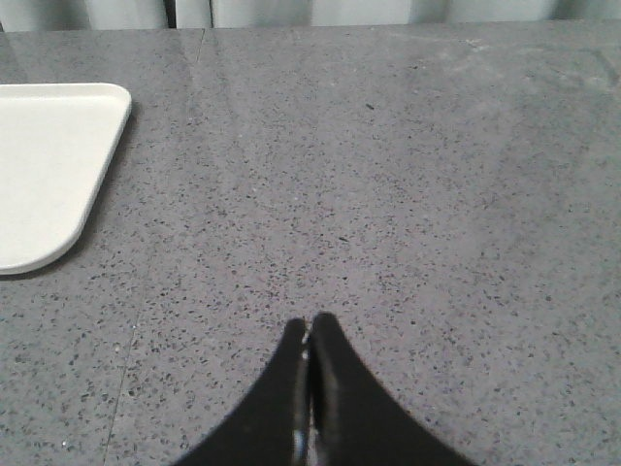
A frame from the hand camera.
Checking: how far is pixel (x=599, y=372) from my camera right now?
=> 24.3 centimeters.
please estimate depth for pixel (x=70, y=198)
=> 33.3 centimeters.
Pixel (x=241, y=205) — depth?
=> 33.4 centimeters.
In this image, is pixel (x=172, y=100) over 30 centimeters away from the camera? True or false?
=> True.
